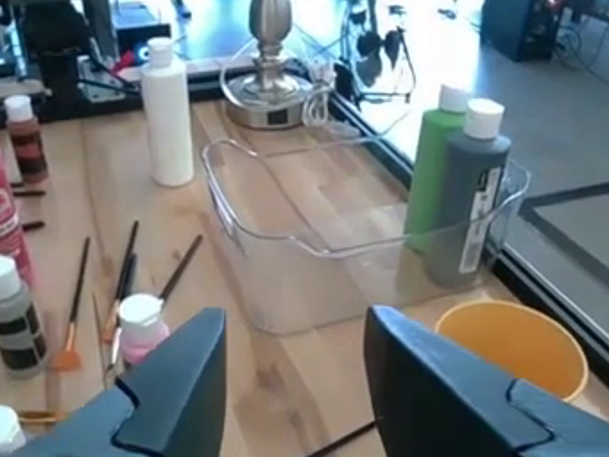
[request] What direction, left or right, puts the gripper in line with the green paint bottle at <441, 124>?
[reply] right
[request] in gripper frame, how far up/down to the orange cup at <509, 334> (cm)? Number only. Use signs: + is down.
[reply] 12.3
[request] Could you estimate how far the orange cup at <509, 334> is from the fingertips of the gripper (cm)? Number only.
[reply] 28.8
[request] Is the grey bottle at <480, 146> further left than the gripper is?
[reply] No.
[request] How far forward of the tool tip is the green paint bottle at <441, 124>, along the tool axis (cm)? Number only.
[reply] 39.7
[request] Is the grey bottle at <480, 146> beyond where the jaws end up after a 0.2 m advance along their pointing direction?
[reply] Yes.
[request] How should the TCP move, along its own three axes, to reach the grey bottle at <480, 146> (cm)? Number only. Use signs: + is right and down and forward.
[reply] 16.5, 3.5, 35.2
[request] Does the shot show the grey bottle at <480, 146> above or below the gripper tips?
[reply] Above.
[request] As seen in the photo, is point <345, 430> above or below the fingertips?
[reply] Below.
